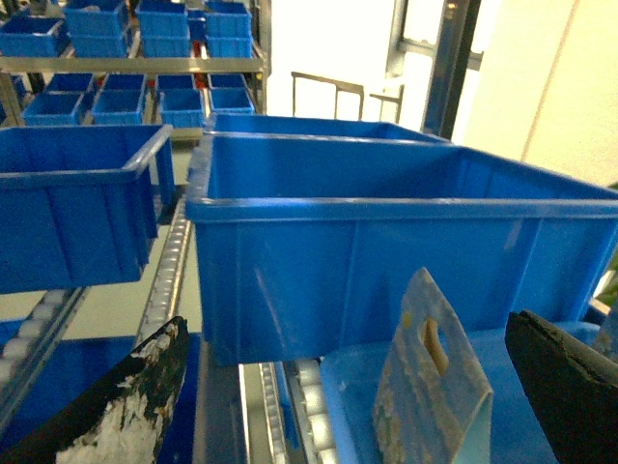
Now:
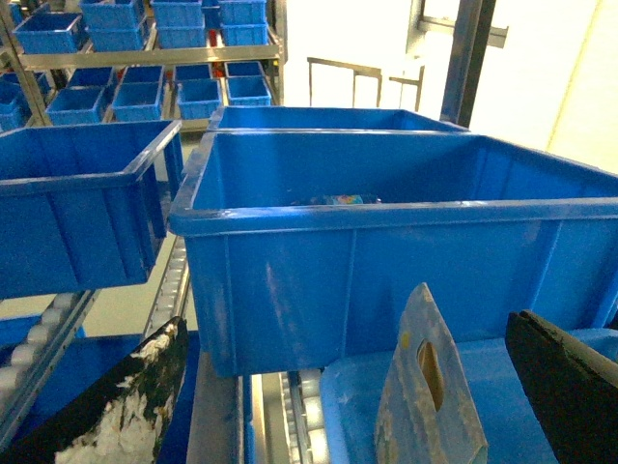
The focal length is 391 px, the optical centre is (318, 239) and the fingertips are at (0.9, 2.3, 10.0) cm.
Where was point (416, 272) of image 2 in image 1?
[410, 265]
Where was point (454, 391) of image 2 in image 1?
[458, 355]
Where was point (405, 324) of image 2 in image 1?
[406, 305]
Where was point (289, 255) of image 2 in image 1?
[295, 245]
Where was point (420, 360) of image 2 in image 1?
[422, 336]
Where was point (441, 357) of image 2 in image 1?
[444, 329]
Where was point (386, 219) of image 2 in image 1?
[385, 212]
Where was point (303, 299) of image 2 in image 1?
[306, 288]
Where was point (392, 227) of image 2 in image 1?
[391, 220]
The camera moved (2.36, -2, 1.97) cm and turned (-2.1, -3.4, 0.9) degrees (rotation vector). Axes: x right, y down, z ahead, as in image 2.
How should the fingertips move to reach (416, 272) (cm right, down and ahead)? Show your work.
Same point in image 1: (410, 265)
Lens distortion: small
With the camera's turn undone = (410, 265) rotated by (2.1, 3.4, -0.9) degrees = (435, 249)
Parallax in y = 249 - 272 = -23 px
Pixels from centre = 249 - 239 = 10 px
Depth = (focal length * move down - pixels from centre * move ahead) / parallax = (391 * (-2) - 10 * 1.97) / (-23) = (-782 - 19.7) / (-23) = -801.7 / (-23) = 34.9 cm
Right of the camera = (x - centre x) * depth / focal length = (416 - 318) * 34.9 / 391 = 8.7 cm
Down from the camera = (y - centre y) * depth / focal length = (272 - 239) * 34.9 / 391 = 2.9 cm
Offset = (right, down, depth) - fingertips = (8.7, 2.9, 34.9) - (0.9, 2.3, 10.0) = (7.8, 0.6, 24.9) cm
Is that point where the fingertips would close? no
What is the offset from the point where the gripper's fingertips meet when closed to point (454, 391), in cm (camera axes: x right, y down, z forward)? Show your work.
Same point in image 1: (458, 355)
Lens distortion: small
With the camera's turn undone = (458, 355) rotated by (2.1, 3.4, -0.9) degrees = (485, 340)
Parallax in y = 340 - 391 = -51 px
Pixels from centre = 340 - 239 = 101 px
Depth = (focal length * move down - pixels from centre * move ahead) / parallax = (391 * (-2) - 101 * 1.97) / (-51) = (-782 - 198.97) / (-51) = -980.97 / (-51) = 19.2 cm
Right of the camera = (x - centre x) * depth / focal length = (454 - 318) * 19.2 / 391 = 6.7 cm
Down from the camera = (y - centre y) * depth / focal length = (391 - 239) * 19.2 / 391 = 7.5 cm
Offset = (right, down, depth) - fingertips = (6.7, 7.5, 19.2) - (0.9, 2.3, 10.0) = (5.8, 5.2, 9.2) cm
Is that point where the fingertips would close? no
